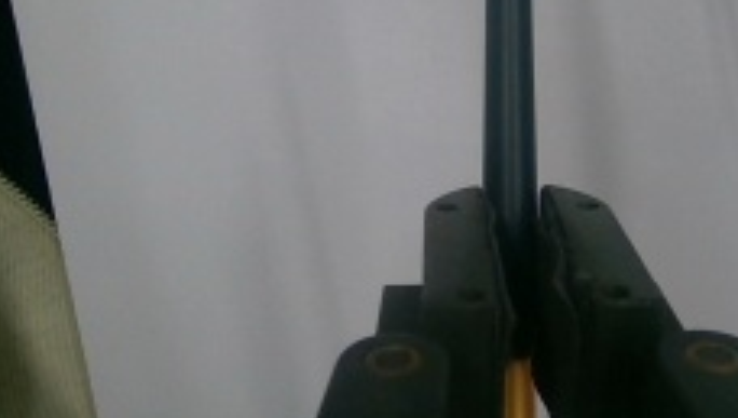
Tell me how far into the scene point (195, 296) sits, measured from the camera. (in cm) 20.5cm
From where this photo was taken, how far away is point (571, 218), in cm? 8.6cm
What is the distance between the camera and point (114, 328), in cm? 20.7cm
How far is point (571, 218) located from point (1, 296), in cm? 23.1cm
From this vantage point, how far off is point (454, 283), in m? 0.075m
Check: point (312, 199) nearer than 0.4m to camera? Yes
